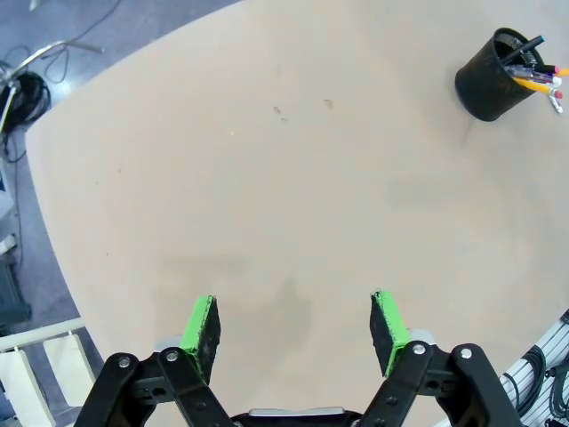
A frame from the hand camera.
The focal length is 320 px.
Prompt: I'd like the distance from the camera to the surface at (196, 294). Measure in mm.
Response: 322 mm or so.

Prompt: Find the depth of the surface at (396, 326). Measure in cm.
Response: 11.4 cm from the camera.

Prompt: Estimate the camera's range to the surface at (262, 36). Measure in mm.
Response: 347 mm.

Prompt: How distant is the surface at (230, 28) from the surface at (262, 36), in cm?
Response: Around 4.3 cm.

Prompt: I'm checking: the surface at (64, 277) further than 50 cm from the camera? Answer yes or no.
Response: no

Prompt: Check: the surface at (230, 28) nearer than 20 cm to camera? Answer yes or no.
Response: no

